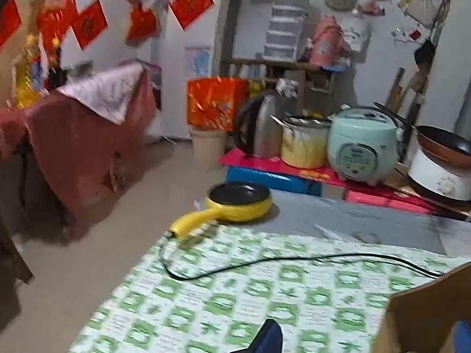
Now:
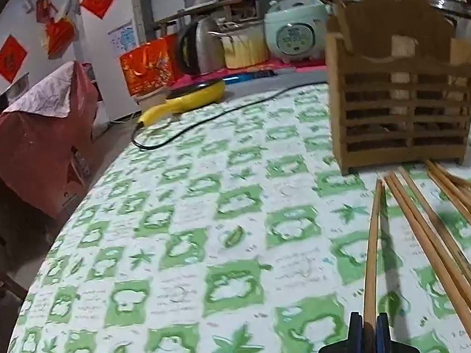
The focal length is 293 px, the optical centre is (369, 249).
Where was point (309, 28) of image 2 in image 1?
[373, 152]
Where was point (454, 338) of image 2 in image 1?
out of view
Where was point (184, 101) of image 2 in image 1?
[225, 212]
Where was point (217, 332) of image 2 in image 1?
out of view
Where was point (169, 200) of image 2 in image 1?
out of view
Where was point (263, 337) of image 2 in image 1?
out of view
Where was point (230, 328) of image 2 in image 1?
out of view
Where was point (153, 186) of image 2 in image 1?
out of view
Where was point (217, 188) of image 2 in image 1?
out of view
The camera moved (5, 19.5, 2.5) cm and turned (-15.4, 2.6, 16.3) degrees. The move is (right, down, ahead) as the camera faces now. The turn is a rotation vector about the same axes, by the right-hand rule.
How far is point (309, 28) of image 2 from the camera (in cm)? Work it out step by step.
Same point in image 1: (373, 152)
Lens distortion: too large to triangulate
Depth by eye ≈ 66.0 cm
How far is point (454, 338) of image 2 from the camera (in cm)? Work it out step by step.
Same point in image 1: out of view, so can't triangulate
Depth by eye ≈ 16.2 cm
